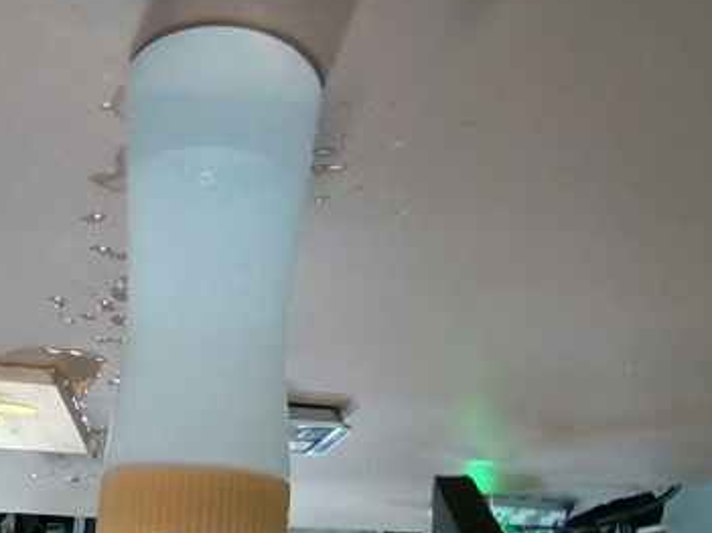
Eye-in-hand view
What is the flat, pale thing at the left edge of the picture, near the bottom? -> A light wooden block or board
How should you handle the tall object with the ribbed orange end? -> Grip it gently around its narrower middle, since it may be soft and its surface may be wet.
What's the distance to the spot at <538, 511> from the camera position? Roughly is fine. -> approximately 1362mm
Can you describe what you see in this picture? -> A translucent, pale bluish bottle with a ribbed orange cap is on a pale surface with scattered drops of liquid, with a wooden piece at the left and a green glow and dark equipment at the lower right.
